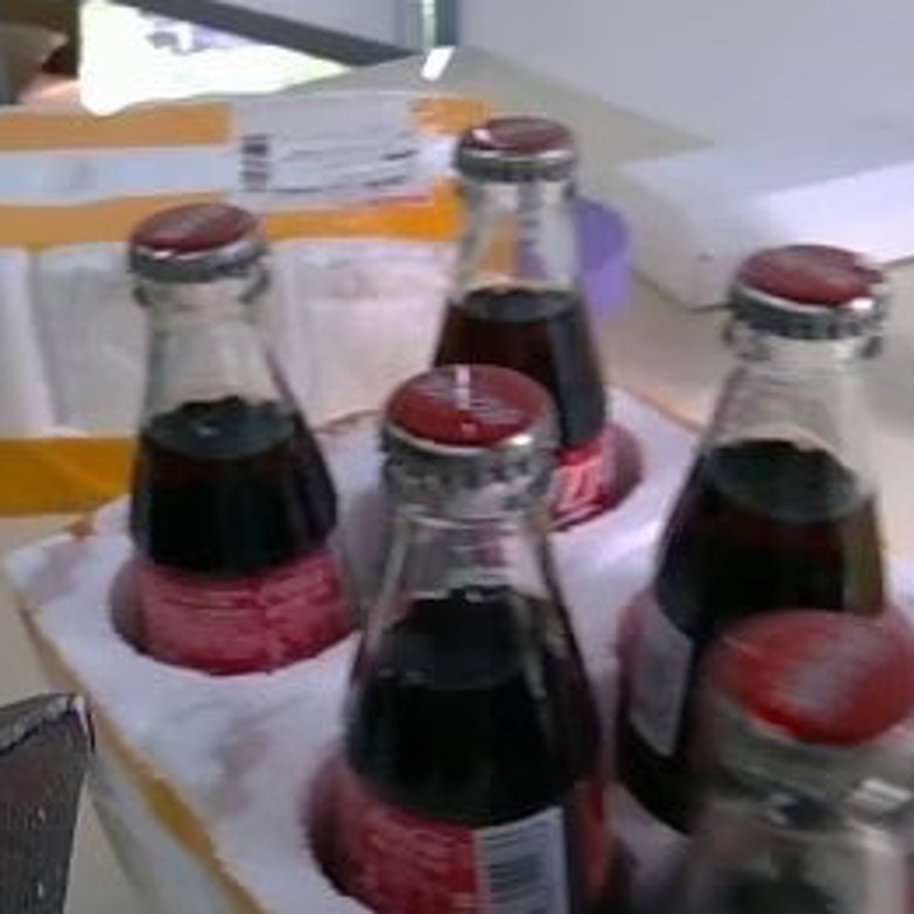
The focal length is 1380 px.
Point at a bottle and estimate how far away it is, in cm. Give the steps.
Location: (772, 530)
Edges: (675, 512), (885, 579)
Apparent size = sqrt((885 - 675)^2 + (579 - 512)^2) = 220 px
Real size: about 4.3 cm
Depth = focal length * real size / apparent size = 1380 * 4.3 / 220 = 27.0 cm
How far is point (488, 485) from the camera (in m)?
0.22
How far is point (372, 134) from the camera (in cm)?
54.0
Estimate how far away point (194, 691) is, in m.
0.29
